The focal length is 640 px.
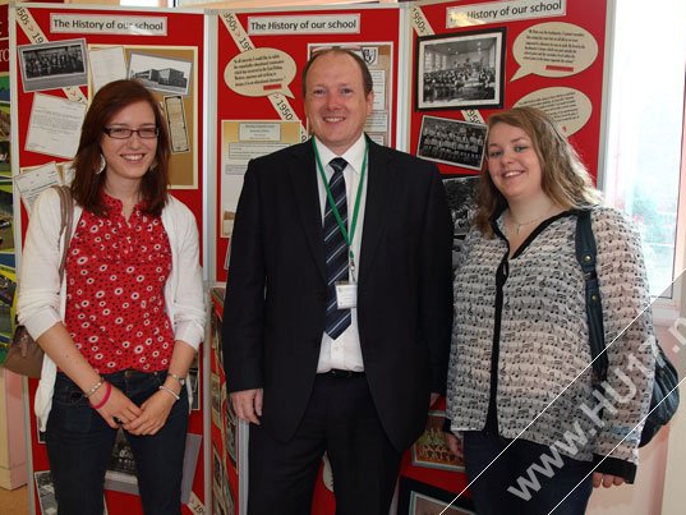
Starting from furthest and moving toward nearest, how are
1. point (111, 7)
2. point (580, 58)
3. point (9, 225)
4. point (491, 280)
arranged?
1. point (9, 225)
2. point (111, 7)
3. point (580, 58)
4. point (491, 280)

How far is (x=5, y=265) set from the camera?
10.3 feet

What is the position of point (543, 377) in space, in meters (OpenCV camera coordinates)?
(0.48, 0.29, 1.53)

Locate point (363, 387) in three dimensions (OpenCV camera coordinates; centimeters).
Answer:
(6, 36, 176)

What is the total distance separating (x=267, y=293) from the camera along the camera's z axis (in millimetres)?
1817

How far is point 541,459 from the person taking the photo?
1.58m

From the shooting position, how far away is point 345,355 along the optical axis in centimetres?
175

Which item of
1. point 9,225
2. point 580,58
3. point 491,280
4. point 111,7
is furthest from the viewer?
point 9,225

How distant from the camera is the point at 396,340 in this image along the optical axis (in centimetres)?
175

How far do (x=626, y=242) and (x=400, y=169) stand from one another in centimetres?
64

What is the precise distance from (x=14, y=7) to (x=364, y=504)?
86.6 inches

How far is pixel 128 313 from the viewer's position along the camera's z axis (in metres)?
1.71

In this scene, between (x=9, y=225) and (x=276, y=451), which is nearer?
(x=276, y=451)

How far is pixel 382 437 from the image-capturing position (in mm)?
1783

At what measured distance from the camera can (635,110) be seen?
2558mm

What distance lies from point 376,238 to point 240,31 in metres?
1.18

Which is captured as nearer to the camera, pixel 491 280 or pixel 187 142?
pixel 491 280

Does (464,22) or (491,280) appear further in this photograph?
(464,22)

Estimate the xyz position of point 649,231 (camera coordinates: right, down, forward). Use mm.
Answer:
(1238, -103, 2576)

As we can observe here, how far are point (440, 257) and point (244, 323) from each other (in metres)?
0.59

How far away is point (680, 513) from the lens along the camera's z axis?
91.8 inches

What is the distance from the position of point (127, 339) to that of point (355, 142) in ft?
2.75

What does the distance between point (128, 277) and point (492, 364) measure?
38.8 inches
